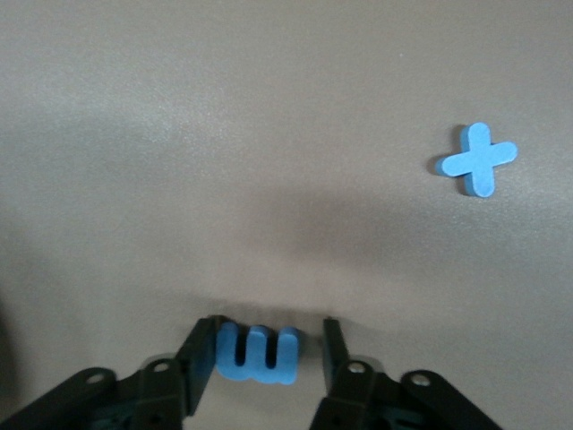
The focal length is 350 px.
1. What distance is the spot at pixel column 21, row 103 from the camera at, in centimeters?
About 14.9 centimeters
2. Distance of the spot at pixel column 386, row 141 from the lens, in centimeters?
About 14.5 centimeters
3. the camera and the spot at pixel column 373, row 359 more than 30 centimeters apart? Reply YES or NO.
NO
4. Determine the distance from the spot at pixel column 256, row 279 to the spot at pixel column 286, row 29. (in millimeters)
About 106 millimeters
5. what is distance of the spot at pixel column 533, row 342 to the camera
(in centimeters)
About 15.3 centimeters
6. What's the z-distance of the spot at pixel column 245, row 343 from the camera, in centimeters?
About 15.6 centimeters
